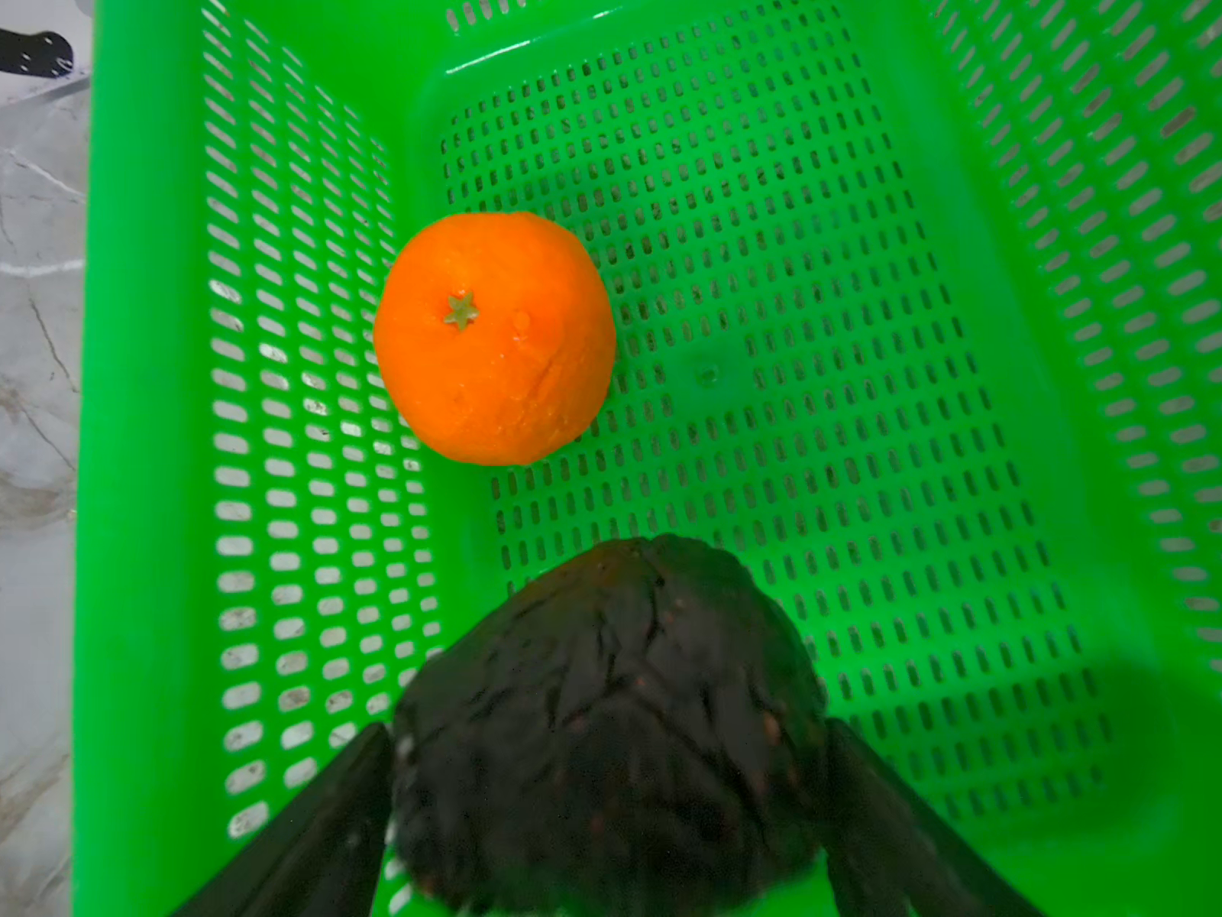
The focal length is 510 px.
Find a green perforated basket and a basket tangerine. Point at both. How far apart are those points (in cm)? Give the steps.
Green perforated basket: at (964, 237), depth ~ 17.2 cm
Basket tangerine: at (496, 329), depth ~ 13.8 cm
Offset in the image plane ~ 15.5 cm
Depth offset = 17.2 - 13.8 = 3.4 cm
Straight-line distance = sqrt(offset in the image plane**2 + depth offset**2) = sqrt(15.5**2 + 3.4**2) = 15.9 cm
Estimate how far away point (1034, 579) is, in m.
0.153
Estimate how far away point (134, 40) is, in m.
0.123
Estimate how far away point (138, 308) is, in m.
0.107
